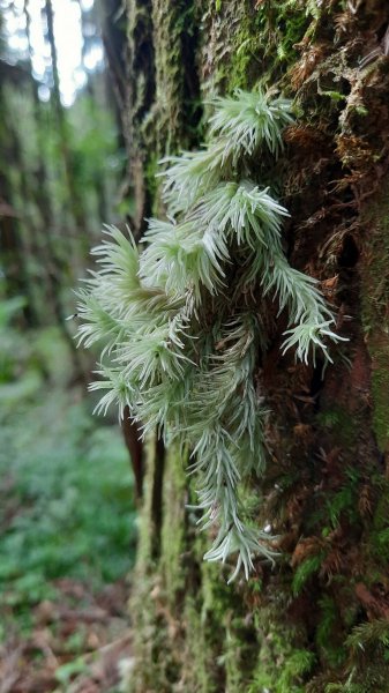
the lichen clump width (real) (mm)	67
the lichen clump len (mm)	120
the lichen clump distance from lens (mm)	179
